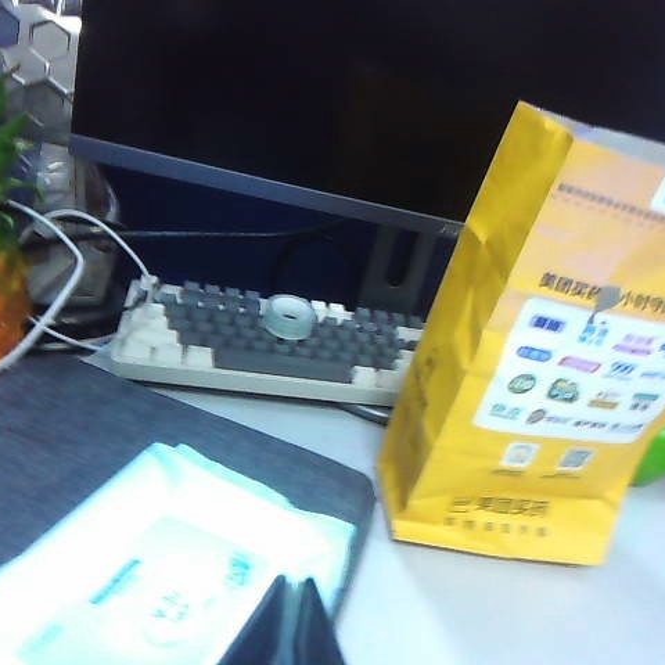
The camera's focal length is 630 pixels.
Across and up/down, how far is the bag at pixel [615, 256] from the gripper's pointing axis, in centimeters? Right 13.7 centimeters, down 3.9 centimeters
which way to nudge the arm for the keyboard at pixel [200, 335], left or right Left
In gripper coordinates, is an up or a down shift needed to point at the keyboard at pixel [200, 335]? Down
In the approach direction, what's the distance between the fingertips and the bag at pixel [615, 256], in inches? About 9.1 inches
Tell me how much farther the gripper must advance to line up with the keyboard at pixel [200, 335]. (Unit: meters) About 0.389 meters
